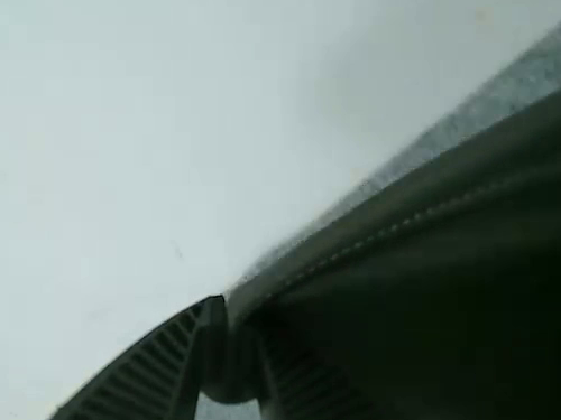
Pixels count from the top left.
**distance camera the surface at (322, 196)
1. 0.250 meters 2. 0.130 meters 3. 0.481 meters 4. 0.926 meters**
1.

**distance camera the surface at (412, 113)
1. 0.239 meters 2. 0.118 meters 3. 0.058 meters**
1.

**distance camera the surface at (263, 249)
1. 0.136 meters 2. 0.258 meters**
2.

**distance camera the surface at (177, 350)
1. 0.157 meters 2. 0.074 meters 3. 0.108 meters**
3.

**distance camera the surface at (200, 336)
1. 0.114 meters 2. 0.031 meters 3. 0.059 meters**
1.

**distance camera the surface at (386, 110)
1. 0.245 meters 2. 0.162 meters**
1.

